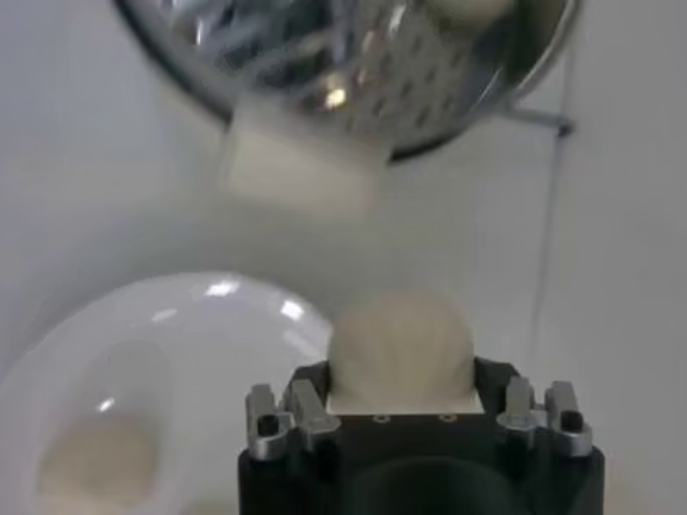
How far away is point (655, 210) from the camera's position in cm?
53.8

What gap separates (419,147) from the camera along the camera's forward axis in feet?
1.045

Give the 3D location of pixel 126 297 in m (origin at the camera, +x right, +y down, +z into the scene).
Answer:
(-0.171, 0.032, 0.379)

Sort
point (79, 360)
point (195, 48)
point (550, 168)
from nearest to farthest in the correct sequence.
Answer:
1. point (195, 48)
2. point (79, 360)
3. point (550, 168)

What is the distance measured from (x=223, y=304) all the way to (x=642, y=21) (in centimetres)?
59.5

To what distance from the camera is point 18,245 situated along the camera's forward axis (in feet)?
1.253

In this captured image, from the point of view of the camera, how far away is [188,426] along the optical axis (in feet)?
1.317

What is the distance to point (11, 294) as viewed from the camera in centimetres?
37.9

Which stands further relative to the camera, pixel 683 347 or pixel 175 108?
pixel 683 347

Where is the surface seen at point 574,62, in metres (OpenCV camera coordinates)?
(0.271, -0.229, 0.521)

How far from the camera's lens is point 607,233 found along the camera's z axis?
0.520 meters

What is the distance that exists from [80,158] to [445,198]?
0.331 meters

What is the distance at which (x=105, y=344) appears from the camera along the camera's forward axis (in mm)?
385

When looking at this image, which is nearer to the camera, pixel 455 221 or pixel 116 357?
pixel 116 357

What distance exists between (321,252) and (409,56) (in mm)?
195

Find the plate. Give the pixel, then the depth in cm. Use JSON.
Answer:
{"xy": [142, 357], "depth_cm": 39.3}

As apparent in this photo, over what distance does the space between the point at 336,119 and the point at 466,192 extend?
0.742ft

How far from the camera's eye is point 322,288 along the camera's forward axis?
439 millimetres
